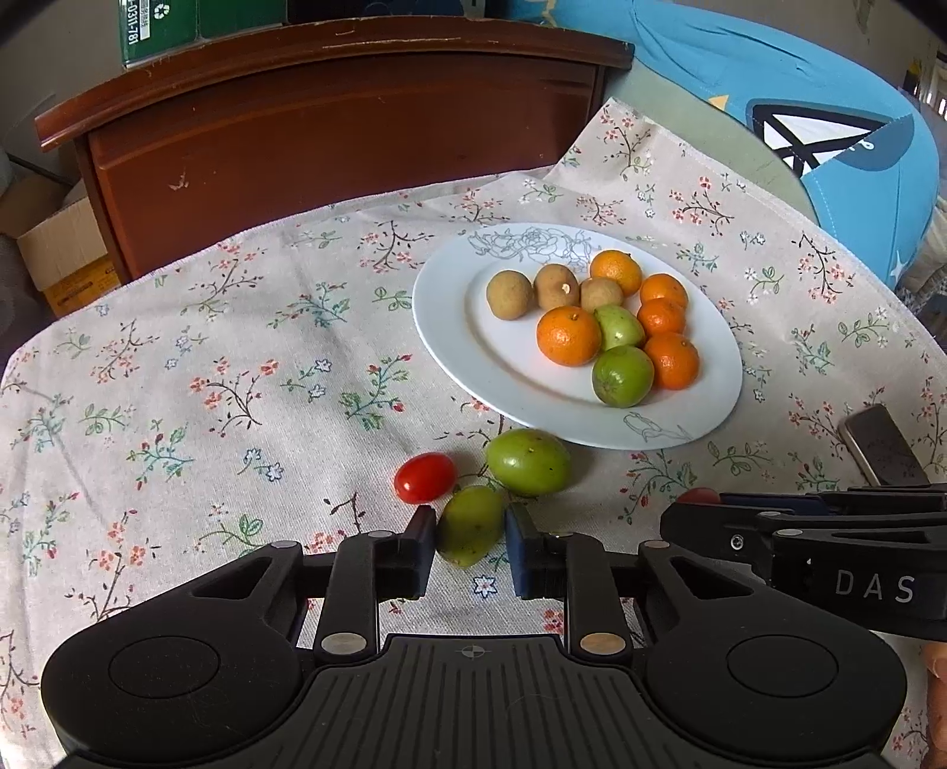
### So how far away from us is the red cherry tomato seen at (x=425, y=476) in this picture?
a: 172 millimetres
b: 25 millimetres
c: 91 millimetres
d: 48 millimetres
a

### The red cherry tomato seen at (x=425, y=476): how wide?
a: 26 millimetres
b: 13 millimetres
a

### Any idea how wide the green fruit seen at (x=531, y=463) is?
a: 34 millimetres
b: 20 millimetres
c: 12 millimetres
a

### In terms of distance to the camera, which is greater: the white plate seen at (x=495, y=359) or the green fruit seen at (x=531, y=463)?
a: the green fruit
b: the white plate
b

